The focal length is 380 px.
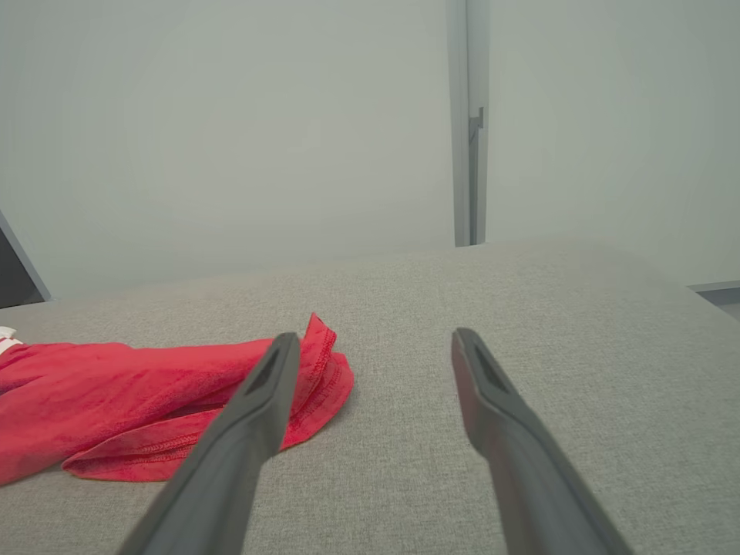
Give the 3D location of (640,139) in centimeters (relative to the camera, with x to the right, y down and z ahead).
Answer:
(51.6, -26.2, 73.7)

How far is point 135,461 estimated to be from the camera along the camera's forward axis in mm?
230

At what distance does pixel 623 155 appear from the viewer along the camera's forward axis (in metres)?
0.749

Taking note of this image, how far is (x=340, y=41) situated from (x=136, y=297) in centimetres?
52.4

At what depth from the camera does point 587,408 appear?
0.783 ft

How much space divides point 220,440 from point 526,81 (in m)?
0.792

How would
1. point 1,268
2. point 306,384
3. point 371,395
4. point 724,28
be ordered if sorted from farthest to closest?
point 1,268 → point 724,28 → point 371,395 → point 306,384

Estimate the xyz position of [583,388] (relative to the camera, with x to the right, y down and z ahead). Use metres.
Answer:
(0.147, 0.076, 0.254)

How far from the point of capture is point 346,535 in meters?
0.185

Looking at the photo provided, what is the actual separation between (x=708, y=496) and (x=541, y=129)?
27.06 inches

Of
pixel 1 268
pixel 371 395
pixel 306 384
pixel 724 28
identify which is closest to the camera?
pixel 306 384

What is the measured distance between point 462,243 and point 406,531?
0.694 meters

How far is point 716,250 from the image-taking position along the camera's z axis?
0.835 metres

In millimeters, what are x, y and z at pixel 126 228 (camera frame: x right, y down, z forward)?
(-517, -103, 814)

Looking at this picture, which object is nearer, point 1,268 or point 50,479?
point 50,479

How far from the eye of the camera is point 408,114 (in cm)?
71.8

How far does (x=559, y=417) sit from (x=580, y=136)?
2.207 feet

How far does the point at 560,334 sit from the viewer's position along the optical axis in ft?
1.009

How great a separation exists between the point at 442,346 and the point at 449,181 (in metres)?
0.533

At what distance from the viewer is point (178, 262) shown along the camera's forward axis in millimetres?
847

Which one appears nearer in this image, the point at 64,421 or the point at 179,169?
the point at 64,421

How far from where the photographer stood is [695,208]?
0.794 m
